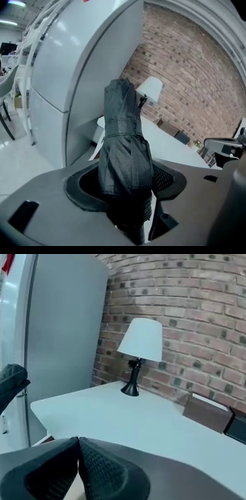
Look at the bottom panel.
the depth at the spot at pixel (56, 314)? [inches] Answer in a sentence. From the lens, the spot at pixel (56, 314) is about 18.4 inches away.
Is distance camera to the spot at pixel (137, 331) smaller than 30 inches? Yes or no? yes
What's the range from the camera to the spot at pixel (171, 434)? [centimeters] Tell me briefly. The depth of the spot at pixel (171, 434) is 40.2 centimeters.
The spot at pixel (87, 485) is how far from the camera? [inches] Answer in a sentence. Looking through the camera, the spot at pixel (87, 485) is about 3.1 inches away.
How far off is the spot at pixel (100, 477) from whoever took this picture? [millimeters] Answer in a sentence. The distance from the camera to the spot at pixel (100, 477) is 73 millimeters.
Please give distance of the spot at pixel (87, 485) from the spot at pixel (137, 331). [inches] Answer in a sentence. Measured point to point, the spot at pixel (87, 485) and the spot at pixel (137, 331) are 21.2 inches apart.
